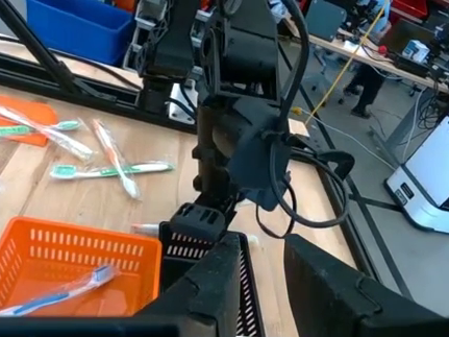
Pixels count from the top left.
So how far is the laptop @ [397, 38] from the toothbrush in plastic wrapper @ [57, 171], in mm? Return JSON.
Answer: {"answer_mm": 2714}
